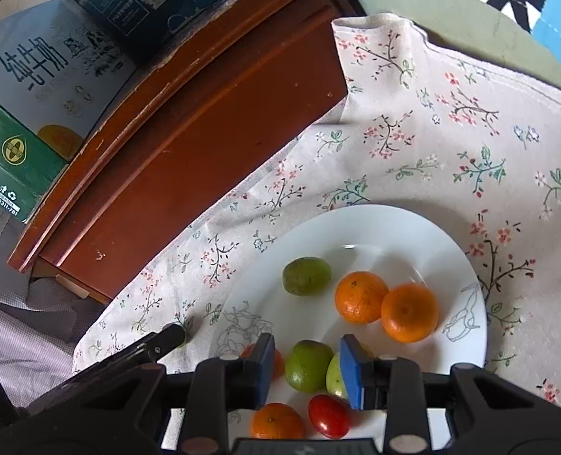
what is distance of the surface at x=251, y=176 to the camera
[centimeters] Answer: Depth: 37.7 cm.
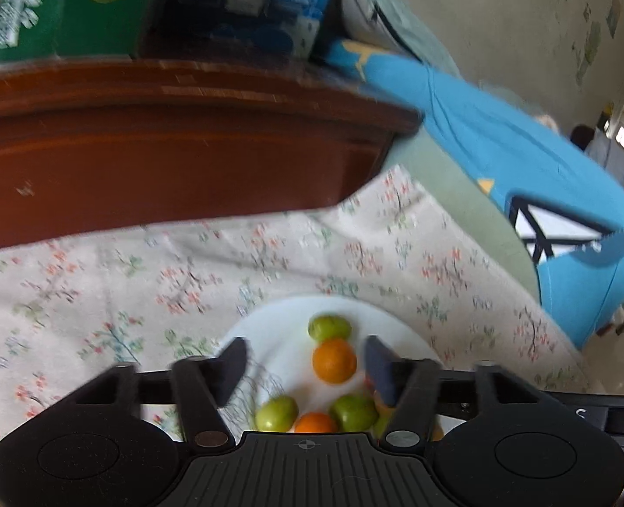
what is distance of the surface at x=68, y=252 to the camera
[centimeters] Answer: Depth: 23.0 cm.
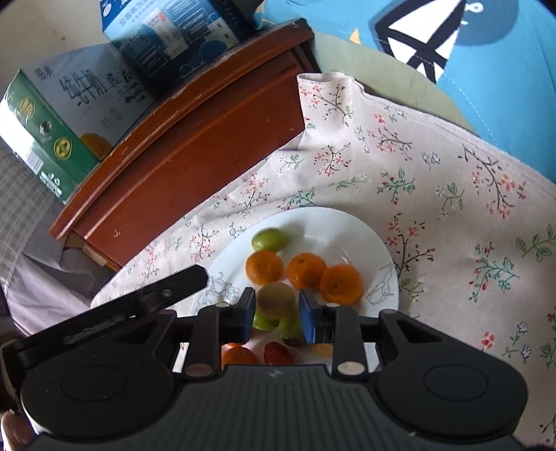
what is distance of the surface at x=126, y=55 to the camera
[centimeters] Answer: Depth: 39.8 cm.
